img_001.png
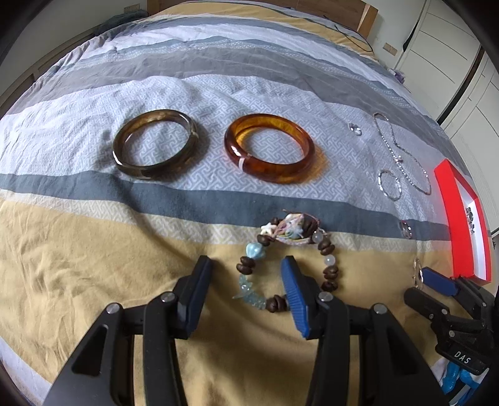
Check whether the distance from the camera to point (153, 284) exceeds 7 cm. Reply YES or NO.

YES

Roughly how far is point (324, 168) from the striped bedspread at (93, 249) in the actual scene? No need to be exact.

Straight line: 19 cm.

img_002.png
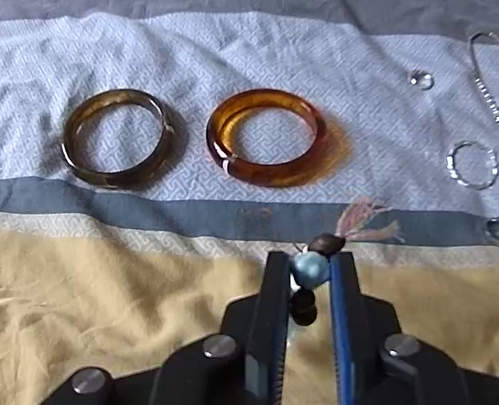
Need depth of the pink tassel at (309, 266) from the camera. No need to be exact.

Depth: 12 cm.

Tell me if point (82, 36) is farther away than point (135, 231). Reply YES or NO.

YES

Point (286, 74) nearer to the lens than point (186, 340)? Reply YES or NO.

NO

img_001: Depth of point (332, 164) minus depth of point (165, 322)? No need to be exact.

Roughly 10 cm farther from the camera.

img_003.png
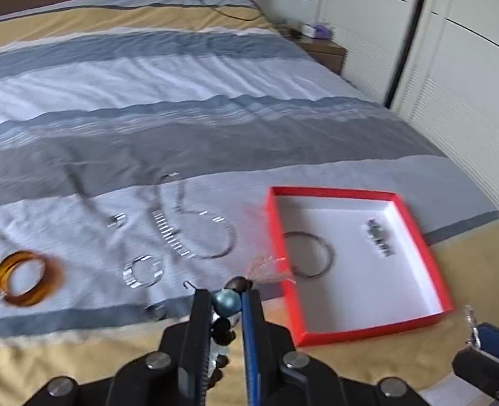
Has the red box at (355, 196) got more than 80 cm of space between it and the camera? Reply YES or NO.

NO

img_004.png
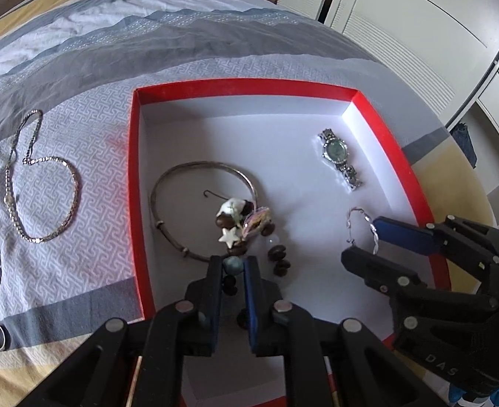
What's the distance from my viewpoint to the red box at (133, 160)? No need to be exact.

11 cm, roughly.

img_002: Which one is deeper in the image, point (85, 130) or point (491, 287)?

Point (85, 130), it's more distant.

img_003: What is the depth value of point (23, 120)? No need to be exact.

The camera is 51 cm from point (23, 120).

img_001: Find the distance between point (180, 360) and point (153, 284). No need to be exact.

approx 5 cm

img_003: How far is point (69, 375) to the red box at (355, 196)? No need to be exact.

Looks like 42 cm.

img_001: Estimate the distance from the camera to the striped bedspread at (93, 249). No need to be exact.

About 9 cm.

